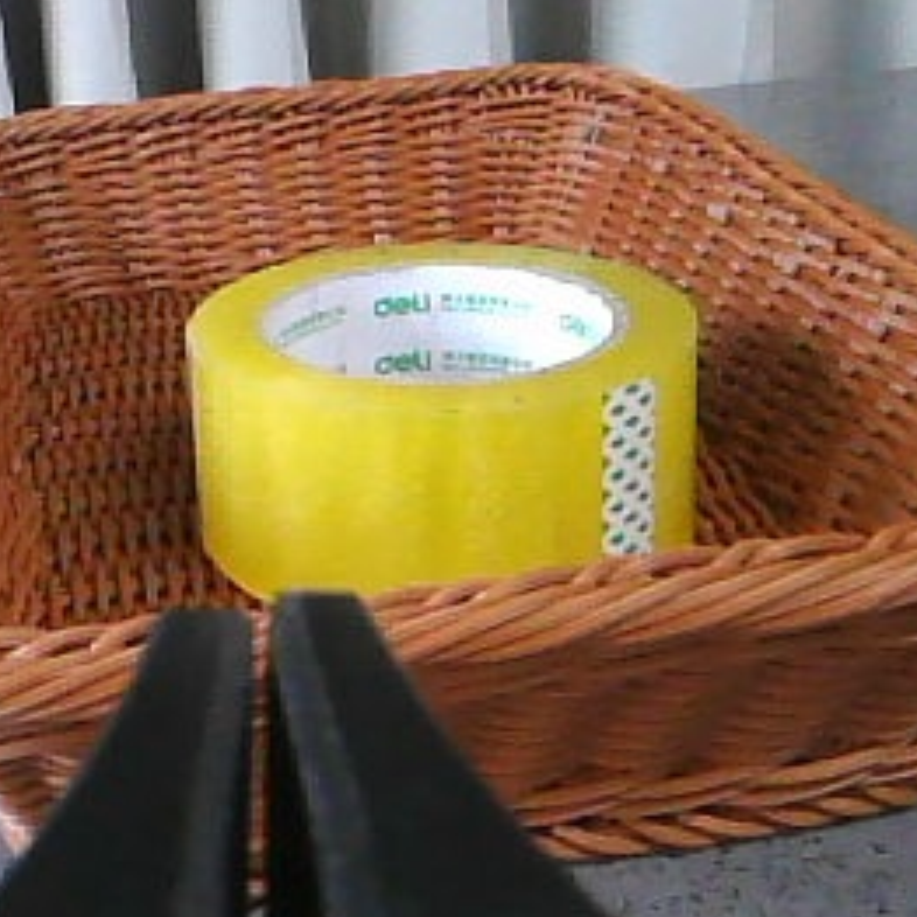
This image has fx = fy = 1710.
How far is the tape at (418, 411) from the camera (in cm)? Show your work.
True size ≈ 10.3 cm
Edge pixels: (197, 435), (696, 394)
Size in pixels = √((696 − 197)² + (435 − 394)²) = 501 px
Depth = focal length × true size ÷ size in pixels = 1710 × 10.3 ÷ 501 = 35.2 cm
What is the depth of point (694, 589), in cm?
24.5
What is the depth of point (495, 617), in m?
0.242
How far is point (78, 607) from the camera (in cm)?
36.5
